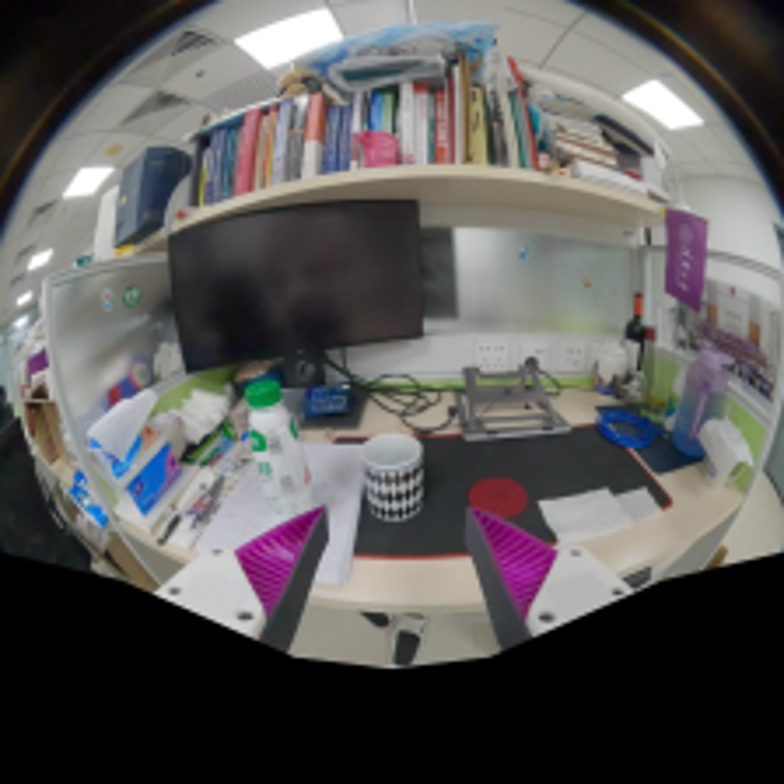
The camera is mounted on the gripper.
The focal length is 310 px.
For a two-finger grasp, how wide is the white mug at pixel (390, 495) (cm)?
7.0
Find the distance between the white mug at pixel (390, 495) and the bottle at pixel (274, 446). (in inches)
6.0
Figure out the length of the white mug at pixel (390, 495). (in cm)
11.6
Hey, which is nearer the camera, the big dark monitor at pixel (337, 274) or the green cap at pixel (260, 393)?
green cap
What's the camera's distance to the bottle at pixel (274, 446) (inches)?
12.7
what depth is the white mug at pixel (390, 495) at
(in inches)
14.5
